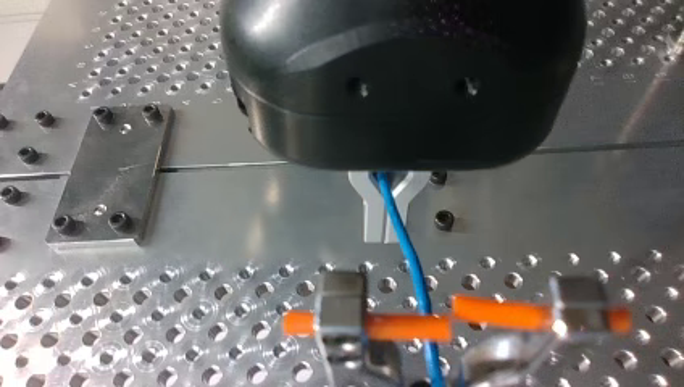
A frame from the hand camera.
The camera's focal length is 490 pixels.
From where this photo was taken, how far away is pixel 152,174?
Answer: 0.280 m
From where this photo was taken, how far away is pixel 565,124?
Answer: 0.289 m
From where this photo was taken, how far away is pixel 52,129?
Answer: 0.311 m
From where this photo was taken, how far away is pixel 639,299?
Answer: 0.228 m
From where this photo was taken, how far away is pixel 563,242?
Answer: 0.246 m
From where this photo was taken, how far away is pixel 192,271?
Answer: 0.249 m
